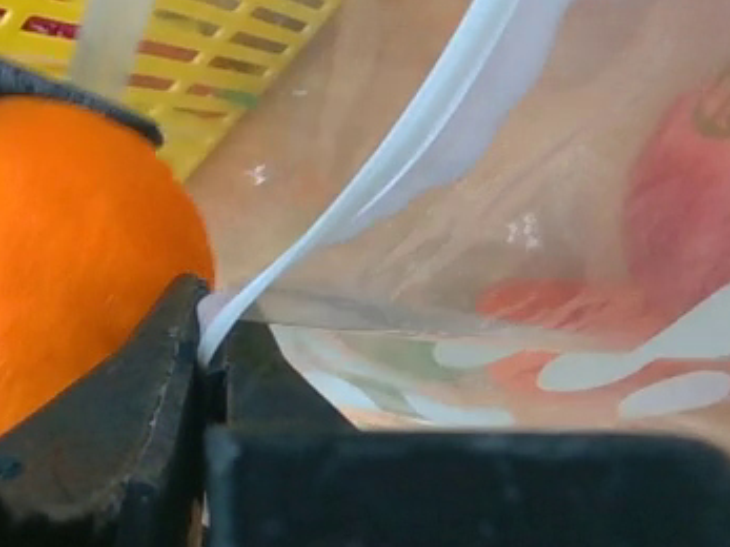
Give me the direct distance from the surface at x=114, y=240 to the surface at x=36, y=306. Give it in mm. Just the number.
17
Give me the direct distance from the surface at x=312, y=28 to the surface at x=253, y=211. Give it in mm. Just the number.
90
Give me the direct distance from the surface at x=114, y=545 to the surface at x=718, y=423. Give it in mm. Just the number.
300
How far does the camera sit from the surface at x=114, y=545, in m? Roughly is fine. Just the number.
0.05
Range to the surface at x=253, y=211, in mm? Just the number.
421
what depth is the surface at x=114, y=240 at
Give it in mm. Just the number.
145
